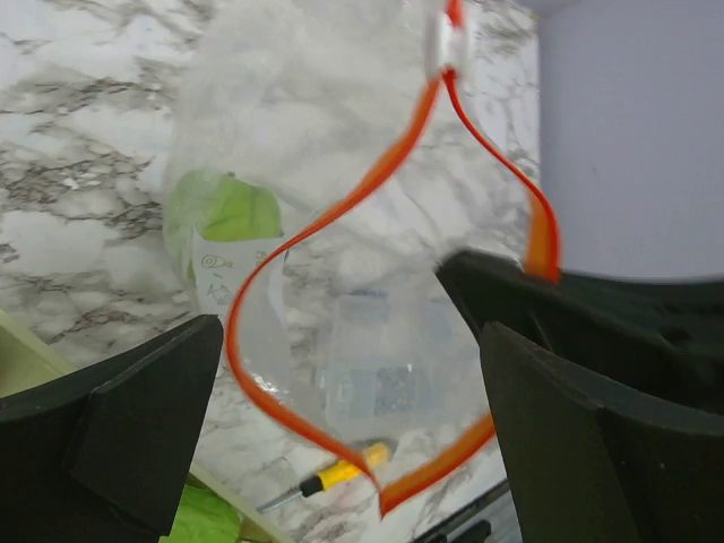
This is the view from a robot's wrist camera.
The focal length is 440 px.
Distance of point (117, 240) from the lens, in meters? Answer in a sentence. Point (117, 240) appears at a camera distance of 0.312 m.
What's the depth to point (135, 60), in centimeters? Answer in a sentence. The range from the camera to point (135, 60) is 31.6 cm.
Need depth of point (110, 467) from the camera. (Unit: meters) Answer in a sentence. Point (110, 467) lies at roughly 0.086 m from the camera.
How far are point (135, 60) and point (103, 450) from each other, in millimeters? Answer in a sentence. The vector from point (135, 60) to point (103, 450) has a length of 321 mm.
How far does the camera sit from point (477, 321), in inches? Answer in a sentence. In camera coordinates, point (477, 321) has a depth of 6.9 in.
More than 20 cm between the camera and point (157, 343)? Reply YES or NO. NO
